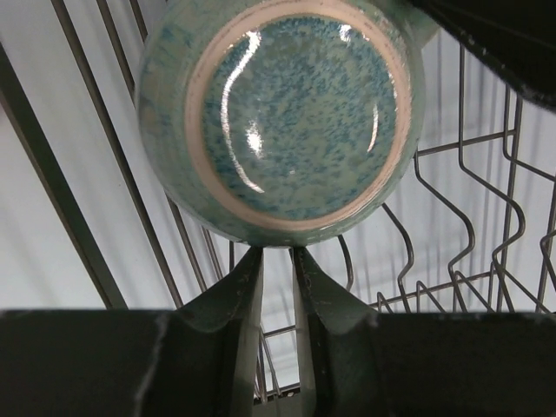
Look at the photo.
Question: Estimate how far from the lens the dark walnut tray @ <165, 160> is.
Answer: Not in frame

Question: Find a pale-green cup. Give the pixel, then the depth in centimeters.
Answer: <279, 112>, 10.1 centimeters

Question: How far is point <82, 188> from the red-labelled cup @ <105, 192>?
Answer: No red-labelled cup visible

